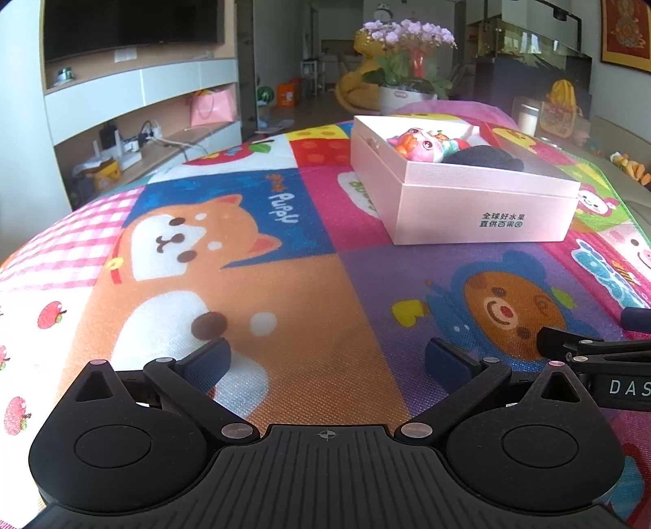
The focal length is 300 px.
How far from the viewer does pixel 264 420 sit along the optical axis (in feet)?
0.403

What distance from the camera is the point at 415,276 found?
0.202 m

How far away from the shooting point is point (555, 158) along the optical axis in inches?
18.43

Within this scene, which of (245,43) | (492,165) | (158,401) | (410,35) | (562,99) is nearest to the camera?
(158,401)

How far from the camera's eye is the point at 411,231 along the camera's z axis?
8.78 inches

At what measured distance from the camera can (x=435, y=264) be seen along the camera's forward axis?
21.3cm

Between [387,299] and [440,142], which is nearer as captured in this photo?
[387,299]

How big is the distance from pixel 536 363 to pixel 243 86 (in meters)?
2.606

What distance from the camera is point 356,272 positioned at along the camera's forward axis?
0.205 meters

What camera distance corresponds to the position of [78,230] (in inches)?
9.59

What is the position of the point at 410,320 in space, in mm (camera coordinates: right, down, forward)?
(49, 30, 171)

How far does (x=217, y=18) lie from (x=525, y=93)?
2.288 metres

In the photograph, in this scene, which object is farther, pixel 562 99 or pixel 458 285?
pixel 562 99

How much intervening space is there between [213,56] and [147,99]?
0.927m

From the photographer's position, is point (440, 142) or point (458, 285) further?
point (440, 142)

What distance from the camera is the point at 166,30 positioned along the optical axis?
3.684 ft

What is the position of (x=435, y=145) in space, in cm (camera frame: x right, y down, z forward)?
(9.9, -11.2, 24.9)

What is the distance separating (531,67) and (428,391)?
99.21 inches

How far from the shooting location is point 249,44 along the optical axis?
200.5 cm

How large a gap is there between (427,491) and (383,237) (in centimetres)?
21.0

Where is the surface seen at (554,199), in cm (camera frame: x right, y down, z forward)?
(20.5, -6.2, 21.3)

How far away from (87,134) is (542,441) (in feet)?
5.508

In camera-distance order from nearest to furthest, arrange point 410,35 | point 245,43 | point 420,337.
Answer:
point 420,337 < point 410,35 < point 245,43
